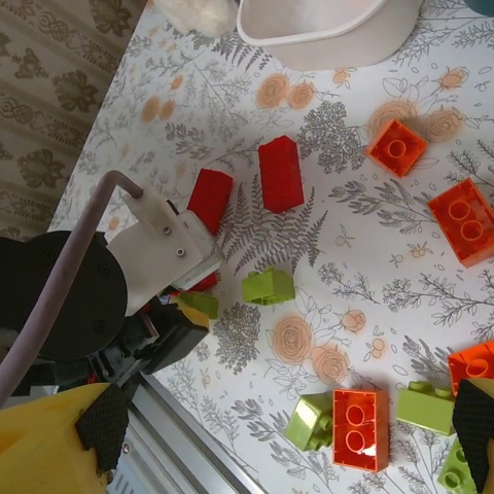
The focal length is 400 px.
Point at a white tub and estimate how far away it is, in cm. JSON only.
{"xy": [311, 35], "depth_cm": 30.8}
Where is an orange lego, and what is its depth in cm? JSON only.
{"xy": [471, 226], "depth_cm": 25.1}
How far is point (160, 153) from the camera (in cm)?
50.6
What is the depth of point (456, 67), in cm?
30.4
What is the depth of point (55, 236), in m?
0.17
